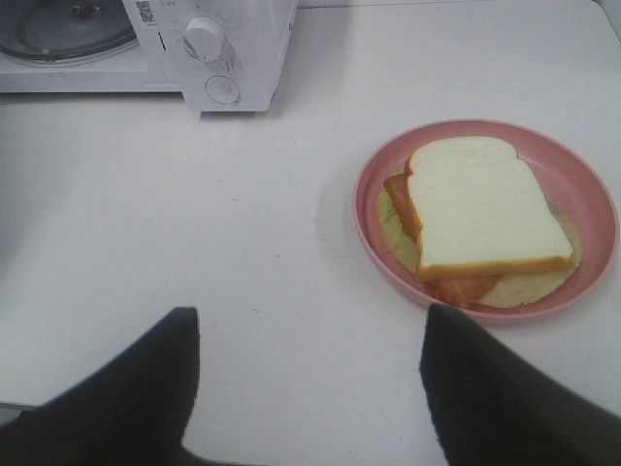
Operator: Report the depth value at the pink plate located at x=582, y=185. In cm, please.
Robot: 41.8 cm.
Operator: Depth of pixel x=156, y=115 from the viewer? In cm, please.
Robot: 57.0 cm.
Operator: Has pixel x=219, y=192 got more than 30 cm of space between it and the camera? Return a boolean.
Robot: True
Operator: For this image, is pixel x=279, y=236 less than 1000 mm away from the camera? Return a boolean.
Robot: True
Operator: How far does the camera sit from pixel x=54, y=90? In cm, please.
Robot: 57.0 cm.
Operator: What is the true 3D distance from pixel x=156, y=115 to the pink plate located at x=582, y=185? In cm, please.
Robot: 44.9 cm.
